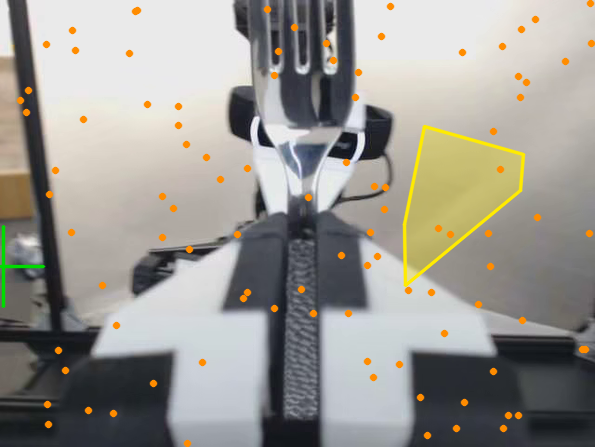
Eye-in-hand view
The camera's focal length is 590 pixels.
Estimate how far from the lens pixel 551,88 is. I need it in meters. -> 0.843 meters
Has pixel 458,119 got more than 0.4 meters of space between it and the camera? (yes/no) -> Yes
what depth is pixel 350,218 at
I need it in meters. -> 0.918 meters
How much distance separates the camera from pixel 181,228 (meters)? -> 0.842 meters
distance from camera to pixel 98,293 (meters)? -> 0.837 meters
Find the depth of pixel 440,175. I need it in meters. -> 0.892 meters
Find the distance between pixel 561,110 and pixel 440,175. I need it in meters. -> 0.192 meters
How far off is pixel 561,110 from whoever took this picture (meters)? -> 0.853 meters
